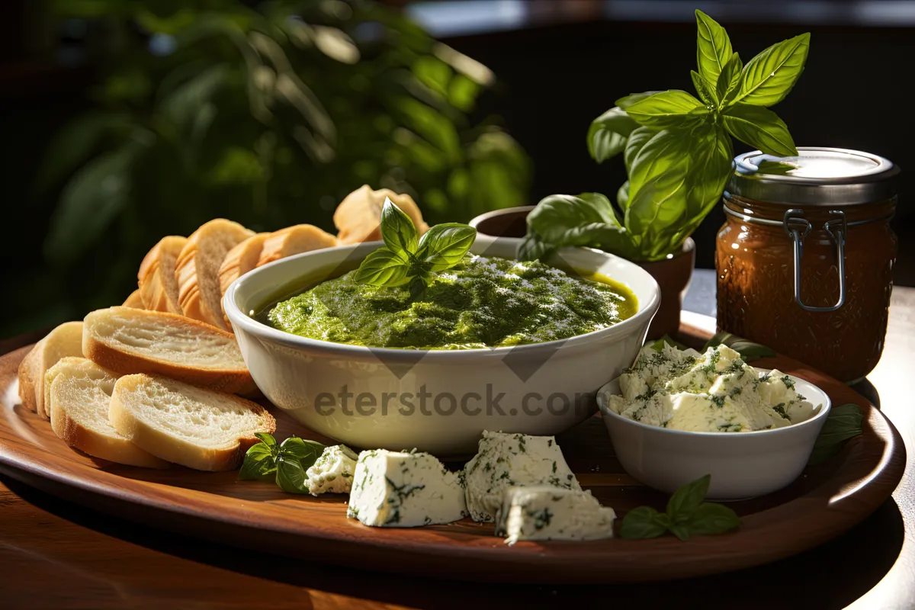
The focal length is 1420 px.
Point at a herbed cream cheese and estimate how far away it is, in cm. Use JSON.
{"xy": [706, 391], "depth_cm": 54.9}
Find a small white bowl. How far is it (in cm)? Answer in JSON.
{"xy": [435, 374], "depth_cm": 55.5}
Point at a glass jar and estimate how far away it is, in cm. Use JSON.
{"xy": [809, 257], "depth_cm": 64.0}
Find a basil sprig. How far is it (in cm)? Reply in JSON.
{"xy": [675, 151], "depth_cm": 63.3}
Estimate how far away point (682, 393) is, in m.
0.54
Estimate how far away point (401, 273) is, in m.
0.61
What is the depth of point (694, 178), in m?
0.63
